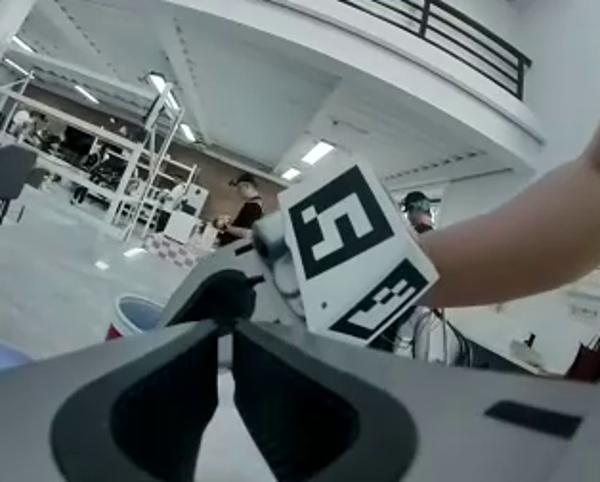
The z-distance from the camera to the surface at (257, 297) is 0.7 ft.
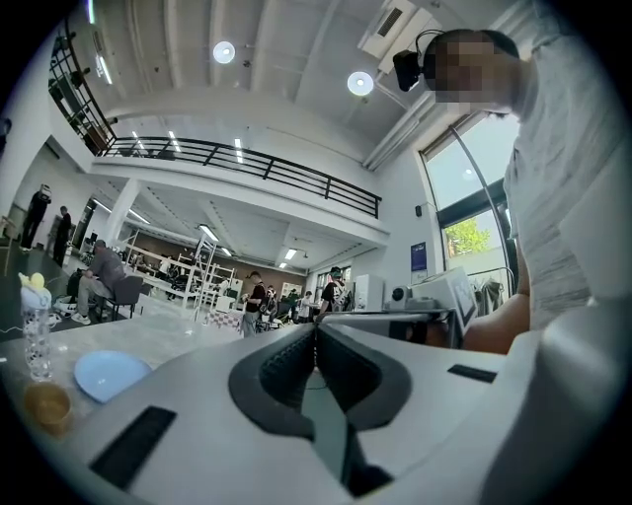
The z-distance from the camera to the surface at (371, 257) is 11.0 ft.
